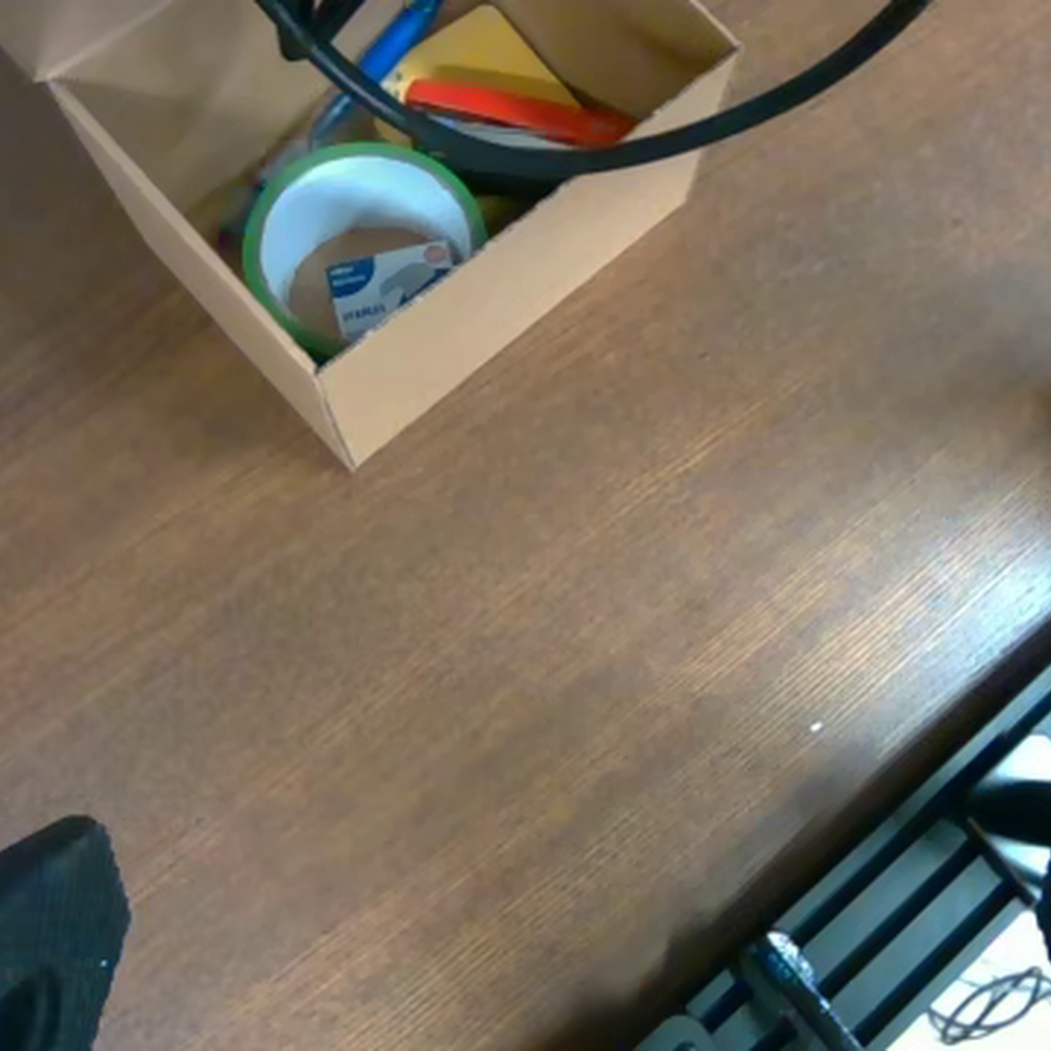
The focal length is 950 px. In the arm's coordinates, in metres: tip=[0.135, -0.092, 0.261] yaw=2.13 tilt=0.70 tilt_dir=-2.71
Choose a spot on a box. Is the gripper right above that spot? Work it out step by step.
Box: pixel (173, 86)
Going straight down, the gripper lands at: (511, 785)
Gap right in the picture ~ -0.132 m
Gap up in the picture ~ 0.242 m
Picture right, in the arm's axes = (cos(yaw), sin(yaw)) = (cos(2.13), sin(2.13)) = (-0.531, 0.848)
Picture up, in the arm's axes = (-sin(yaw), cos(yaw)) = (-0.848, -0.531)
Move = gap right * picture right + gap up * picture up = -0.132 * (-0.531, 0.848) + 0.242 * (-0.848, -0.531) = (-0.135, -0.240) m
Target = tip + move = (0.135, -0.092) + (-0.135, -0.240) = (0.000, -0.332) m
Distance to move = sqrt((-0.135)**2 + (-0.240)**2) = 0.275 m
Lined up (within 0.02 m)? 0.275 >= 0.02, so no
